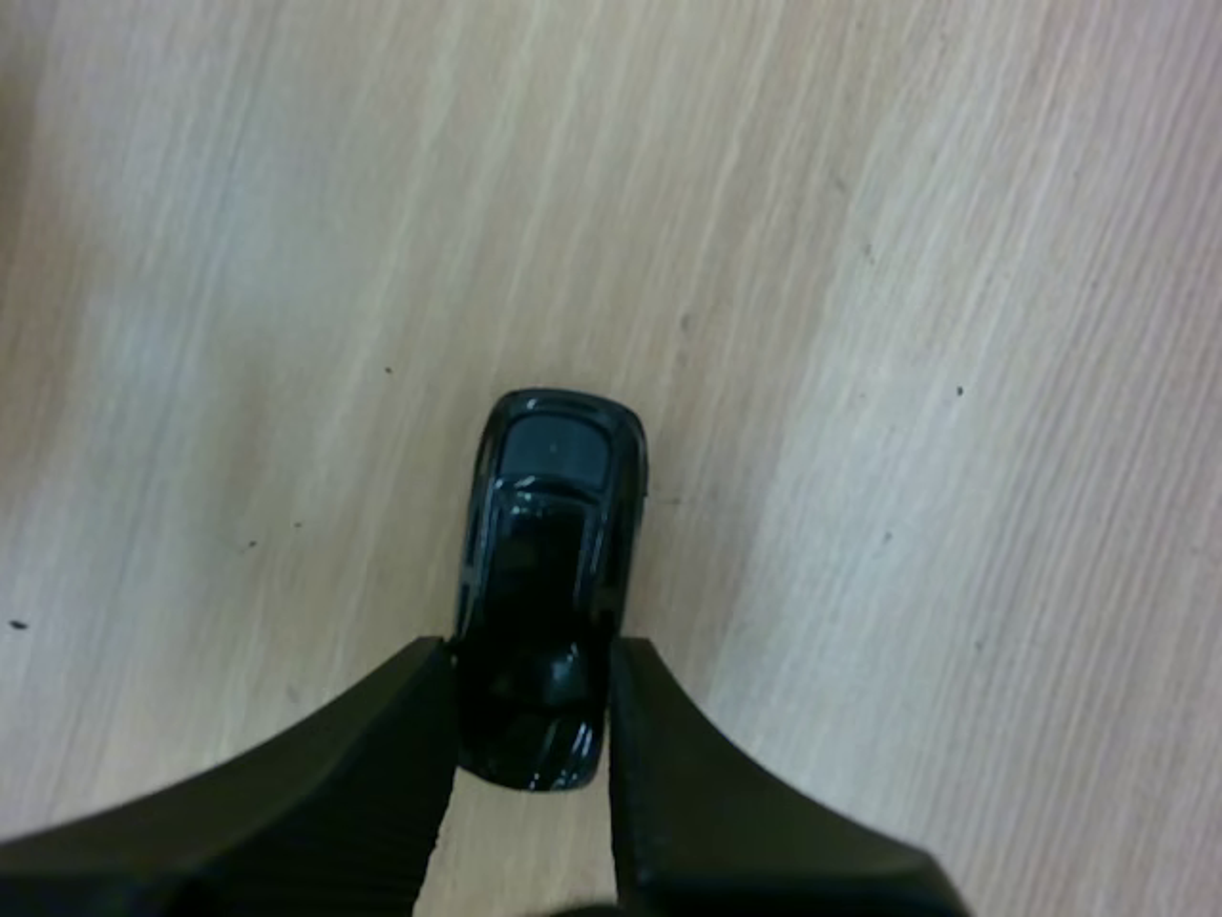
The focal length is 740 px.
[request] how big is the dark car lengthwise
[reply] 6.4cm.
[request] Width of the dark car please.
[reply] 2.6cm.
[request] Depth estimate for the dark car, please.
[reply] 11.5cm.
